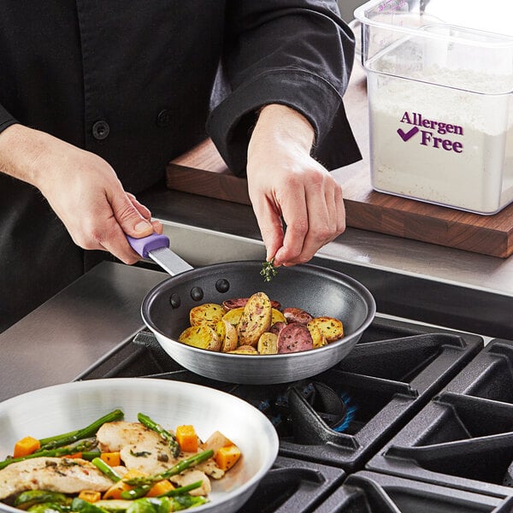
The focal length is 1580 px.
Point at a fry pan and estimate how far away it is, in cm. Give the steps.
Position in the image: (245, 284)
Opposite edges: (141, 311), (372, 320)
Size in the image = sqrt((372 - 141)^2 + (320 - 311)^2) = 231 px
True size: about 20.7 cm
Distance = focal length * true size / size in the image = 1580 * 20.7 / 231 = 141.6 cm
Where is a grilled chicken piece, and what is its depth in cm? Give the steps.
Position in the image: (150, 452)
Opposite edges: (98, 429), (220, 478)
Size in the image = sqrt((220 - 98)^2 + (478 - 429)^2) = 131 px
True size: about 9.9 cm
Distance = focal length * true size / size in the image = 1580 * 9.9 / 131 = 119.4 cm
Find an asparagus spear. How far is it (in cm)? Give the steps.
Position in the image: (171, 469)
Opposite edges: (130, 485), (213, 453)
Size in the image = sqrt((213 - 130)^2 + (485 - 453)^2) = 89 px
True size: about 6.6 cm
Distance = focal length * true size / size in the image = 1580 * 6.6 / 89 = 117.2 cm
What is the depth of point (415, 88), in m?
1.511
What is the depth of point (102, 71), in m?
1.601
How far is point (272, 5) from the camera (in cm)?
166.6
